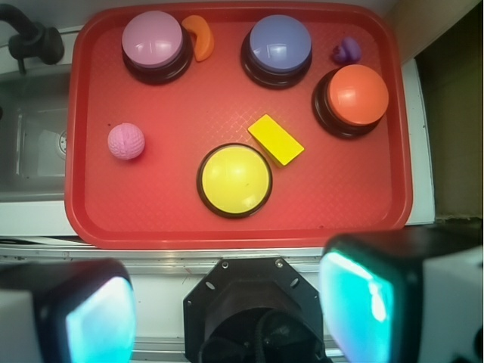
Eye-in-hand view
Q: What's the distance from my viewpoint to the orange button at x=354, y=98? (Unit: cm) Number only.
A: 29.0
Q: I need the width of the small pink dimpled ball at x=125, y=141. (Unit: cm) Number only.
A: 4.2
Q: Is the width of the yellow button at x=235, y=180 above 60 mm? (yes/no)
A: Yes.
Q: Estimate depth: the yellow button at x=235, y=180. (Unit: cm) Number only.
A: 28.1
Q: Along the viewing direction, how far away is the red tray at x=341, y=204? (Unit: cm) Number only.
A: 31.3
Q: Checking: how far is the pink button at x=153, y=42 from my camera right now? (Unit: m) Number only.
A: 0.289
